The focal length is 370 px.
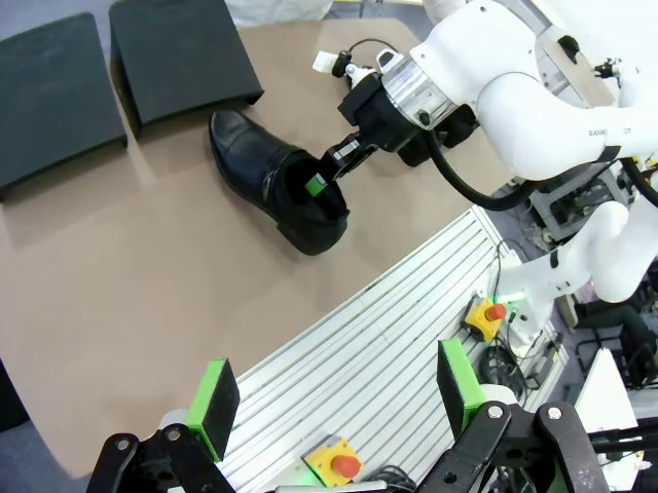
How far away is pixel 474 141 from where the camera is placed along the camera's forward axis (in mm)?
907

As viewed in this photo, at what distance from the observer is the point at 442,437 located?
726mm

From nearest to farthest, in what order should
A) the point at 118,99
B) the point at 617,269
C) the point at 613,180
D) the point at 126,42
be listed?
1. the point at 126,42
2. the point at 118,99
3. the point at 617,269
4. the point at 613,180

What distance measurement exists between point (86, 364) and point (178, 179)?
0.300 m

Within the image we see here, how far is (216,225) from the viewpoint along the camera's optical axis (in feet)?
1.755

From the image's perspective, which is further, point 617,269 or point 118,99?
point 617,269

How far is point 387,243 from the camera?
0.661 m

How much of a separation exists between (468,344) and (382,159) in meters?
0.481

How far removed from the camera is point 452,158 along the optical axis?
83.5 centimetres

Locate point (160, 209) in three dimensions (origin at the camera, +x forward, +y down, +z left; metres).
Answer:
(0.505, -0.063, 0.244)

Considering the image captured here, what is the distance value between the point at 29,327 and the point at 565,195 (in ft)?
10.217

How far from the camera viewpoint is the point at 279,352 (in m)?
0.649

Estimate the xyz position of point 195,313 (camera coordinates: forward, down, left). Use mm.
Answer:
(480, 83, 179)

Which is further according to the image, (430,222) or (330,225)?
(430,222)

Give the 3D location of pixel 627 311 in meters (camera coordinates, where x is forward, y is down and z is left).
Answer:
(1.901, 0.397, -1.994)

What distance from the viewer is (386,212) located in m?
0.684

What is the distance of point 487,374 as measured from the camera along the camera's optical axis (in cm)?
80.9

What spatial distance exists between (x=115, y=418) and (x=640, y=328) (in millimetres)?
2738

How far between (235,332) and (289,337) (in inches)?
3.07

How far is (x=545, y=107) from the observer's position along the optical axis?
0.322 m

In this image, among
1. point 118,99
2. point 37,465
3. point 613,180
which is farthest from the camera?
point 613,180

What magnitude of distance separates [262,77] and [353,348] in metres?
0.560
